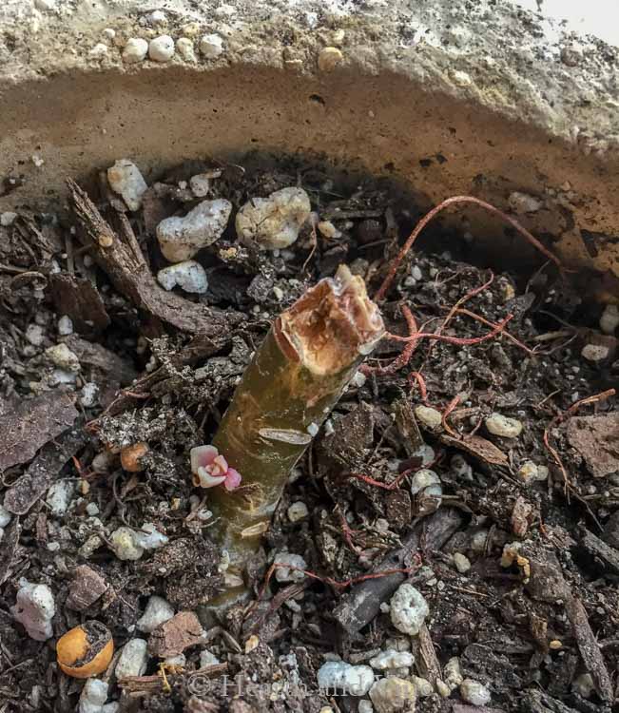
The camera sees the dry bark piece near x=141, y=275 at a depth of 99 millimetres.
The dried stem tip is approximately 7 millimetres in width.
